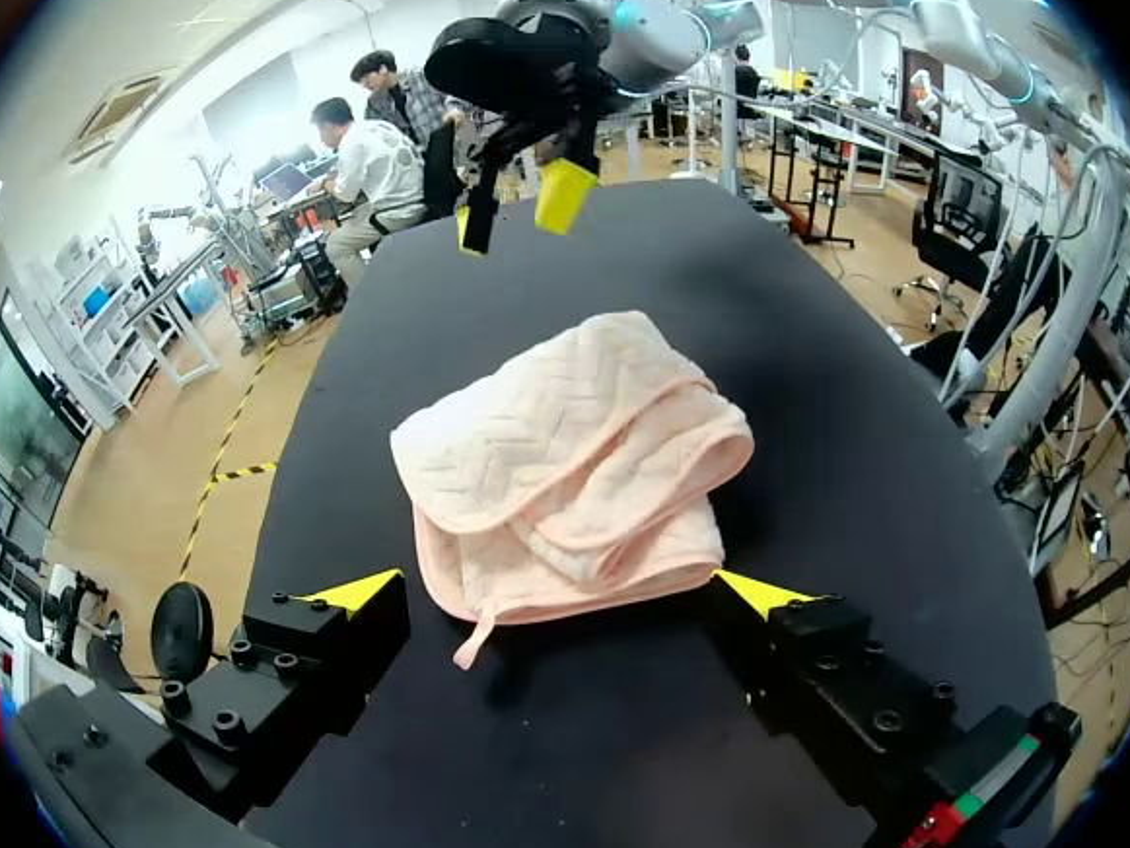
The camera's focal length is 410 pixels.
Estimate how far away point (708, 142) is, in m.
3.156
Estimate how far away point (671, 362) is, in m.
0.249
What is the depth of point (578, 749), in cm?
18.4
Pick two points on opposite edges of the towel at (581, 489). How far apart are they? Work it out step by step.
Real size ≈ 17.4 cm
Opposite edges: (531, 349), (622, 604)
Size in pixels = √((622 − 531)² + (604 − 349)²) = 271 px
